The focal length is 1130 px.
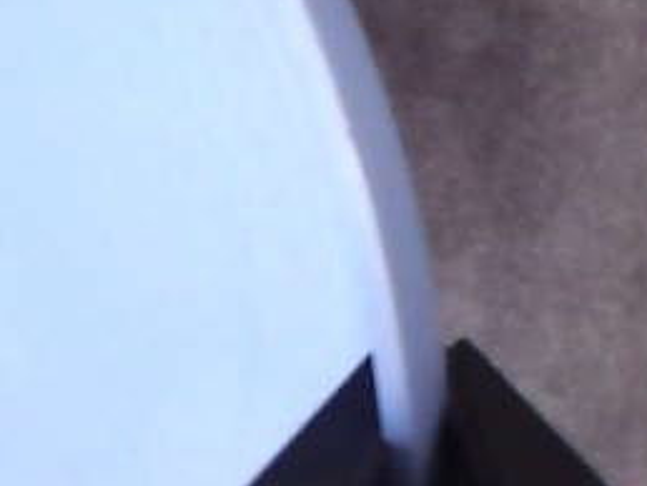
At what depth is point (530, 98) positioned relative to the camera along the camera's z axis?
220mm

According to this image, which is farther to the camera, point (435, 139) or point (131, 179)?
point (435, 139)

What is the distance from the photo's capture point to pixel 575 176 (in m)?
0.214

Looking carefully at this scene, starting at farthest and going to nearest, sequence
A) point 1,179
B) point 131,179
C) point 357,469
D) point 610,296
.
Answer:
point 610,296 > point 1,179 > point 131,179 > point 357,469

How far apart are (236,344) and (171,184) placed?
2.2 centimetres

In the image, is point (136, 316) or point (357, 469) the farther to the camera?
point (136, 316)

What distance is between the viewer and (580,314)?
21.3 centimetres

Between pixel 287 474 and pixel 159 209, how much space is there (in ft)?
0.208

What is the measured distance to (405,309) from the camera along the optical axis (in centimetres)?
9.8

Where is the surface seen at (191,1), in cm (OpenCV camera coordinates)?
(-1.6, -2.8, 13.3)

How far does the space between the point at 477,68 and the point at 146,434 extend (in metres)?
0.101

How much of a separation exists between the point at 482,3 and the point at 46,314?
10.5 cm

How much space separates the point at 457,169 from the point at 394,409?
0.128 metres

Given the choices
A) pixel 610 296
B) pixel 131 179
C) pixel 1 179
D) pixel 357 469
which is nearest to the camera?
pixel 357 469

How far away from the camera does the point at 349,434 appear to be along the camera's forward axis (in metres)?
0.102

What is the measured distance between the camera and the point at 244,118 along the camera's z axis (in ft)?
0.437

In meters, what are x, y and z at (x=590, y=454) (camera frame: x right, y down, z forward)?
(0.049, 0.039, 0.211)

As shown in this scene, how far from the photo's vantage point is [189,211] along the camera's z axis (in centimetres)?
14.6

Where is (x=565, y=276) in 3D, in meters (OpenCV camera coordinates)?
(0.046, 0.007, 0.215)

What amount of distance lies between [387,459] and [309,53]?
0.116ft

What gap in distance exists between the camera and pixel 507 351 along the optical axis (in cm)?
22.0

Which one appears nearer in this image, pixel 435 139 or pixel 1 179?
pixel 1 179

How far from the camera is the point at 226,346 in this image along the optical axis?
0.486 ft
